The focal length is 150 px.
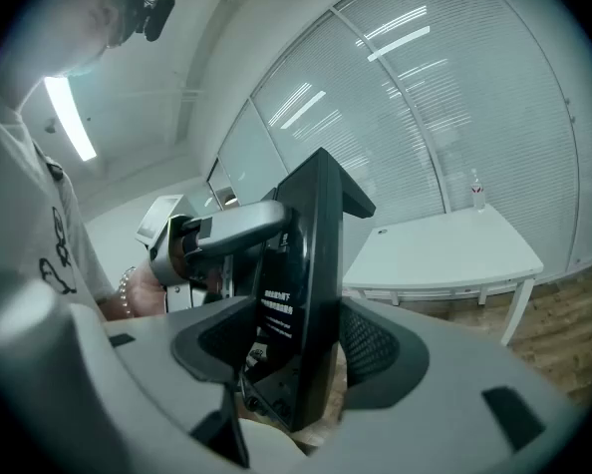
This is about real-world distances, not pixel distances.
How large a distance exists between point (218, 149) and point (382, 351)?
2497 millimetres

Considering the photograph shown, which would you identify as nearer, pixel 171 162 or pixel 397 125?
pixel 397 125

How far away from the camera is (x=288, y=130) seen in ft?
3.624

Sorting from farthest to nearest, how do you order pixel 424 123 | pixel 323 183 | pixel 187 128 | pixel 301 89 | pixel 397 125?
1. pixel 187 128
2. pixel 301 89
3. pixel 397 125
4. pixel 424 123
5. pixel 323 183

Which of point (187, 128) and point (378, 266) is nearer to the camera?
point (378, 266)

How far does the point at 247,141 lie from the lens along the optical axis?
4.746 feet

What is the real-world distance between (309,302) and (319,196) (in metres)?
0.076

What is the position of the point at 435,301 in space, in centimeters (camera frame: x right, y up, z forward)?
(102.8, -50.4, 83.3)

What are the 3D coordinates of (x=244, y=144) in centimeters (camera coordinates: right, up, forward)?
(-59.6, 104.8, 149.8)

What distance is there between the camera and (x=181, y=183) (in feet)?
7.961

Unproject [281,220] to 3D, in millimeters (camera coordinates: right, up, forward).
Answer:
(-11, 12, 110)

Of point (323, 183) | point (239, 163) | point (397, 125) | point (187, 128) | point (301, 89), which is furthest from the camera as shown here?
point (187, 128)

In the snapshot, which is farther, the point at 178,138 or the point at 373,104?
the point at 178,138

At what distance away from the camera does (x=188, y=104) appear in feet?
5.797

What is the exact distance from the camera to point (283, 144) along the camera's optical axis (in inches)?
47.41

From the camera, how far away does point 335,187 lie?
115 mm

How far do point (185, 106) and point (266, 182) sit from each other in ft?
7.708

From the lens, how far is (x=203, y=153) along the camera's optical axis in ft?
7.095

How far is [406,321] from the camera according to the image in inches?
2.47

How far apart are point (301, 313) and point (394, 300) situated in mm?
1298

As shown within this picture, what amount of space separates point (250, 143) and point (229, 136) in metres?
0.450

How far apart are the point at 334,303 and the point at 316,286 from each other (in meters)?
0.020

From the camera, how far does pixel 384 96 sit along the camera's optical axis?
1.958ft
